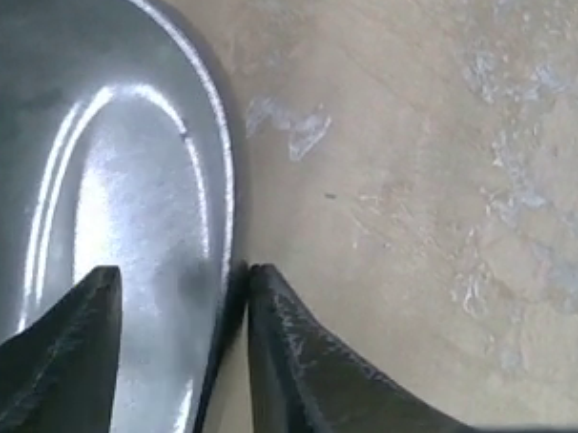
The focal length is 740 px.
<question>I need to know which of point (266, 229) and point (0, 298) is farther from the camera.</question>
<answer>Point (266, 229), I'd say.</answer>
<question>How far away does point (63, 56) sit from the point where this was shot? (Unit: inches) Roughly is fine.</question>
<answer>Looks like 6 inches.</answer>
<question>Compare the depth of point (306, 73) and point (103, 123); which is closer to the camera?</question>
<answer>Point (103, 123), I think.</answer>
